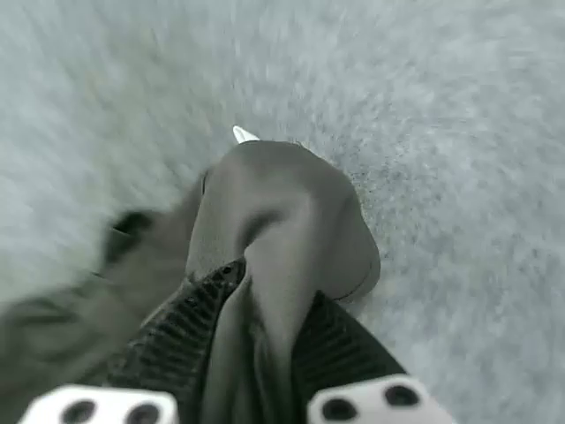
how much further back is pixel 181,304 compared to pixel 381,398
1: 0.06 metres 2: 0.03 metres
2
Give me the range from the camera to pixel 291,373.
1: 0.09 metres 2: 0.14 metres
1
From the viewpoint of this shot, is pixel 167,87 under 0.09 metres away?
1: Yes 2: No
2
Is the camera more than 0.1 metres away from pixel 330,93?
1: Yes 2: No
1
